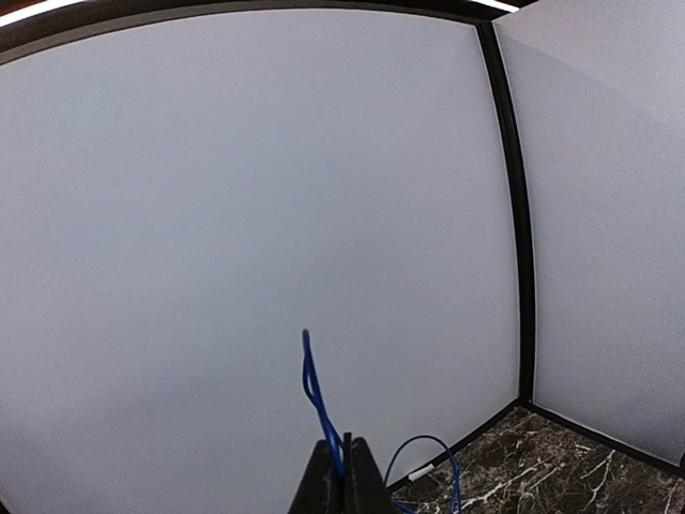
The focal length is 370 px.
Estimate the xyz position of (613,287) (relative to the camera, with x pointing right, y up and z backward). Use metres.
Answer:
(0.573, -0.059, -0.599)

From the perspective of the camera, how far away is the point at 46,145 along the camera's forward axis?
14.46 inches

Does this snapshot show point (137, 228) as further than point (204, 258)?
No

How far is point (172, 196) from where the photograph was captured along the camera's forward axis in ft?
1.505

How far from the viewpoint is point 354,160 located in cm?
57.4

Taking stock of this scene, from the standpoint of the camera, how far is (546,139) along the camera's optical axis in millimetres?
657

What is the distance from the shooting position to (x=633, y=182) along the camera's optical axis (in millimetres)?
508

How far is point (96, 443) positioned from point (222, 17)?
67.4 centimetres

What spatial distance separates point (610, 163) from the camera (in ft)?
1.769

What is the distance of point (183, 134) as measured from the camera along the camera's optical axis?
453 mm

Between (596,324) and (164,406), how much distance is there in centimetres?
85.1

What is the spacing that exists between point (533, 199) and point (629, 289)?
11.65 inches

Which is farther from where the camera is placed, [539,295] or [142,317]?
[539,295]

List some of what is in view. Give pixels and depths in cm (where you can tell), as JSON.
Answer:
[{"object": "marble table", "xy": [567, 464], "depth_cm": 58.1}, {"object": "dangling blue cable", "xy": [311, 379]}]

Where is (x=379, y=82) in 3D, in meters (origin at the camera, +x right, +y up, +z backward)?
(0.078, 0.299, -0.577)

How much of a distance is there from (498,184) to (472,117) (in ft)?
0.521

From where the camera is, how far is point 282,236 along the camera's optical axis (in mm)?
536

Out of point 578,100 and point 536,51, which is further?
point 536,51
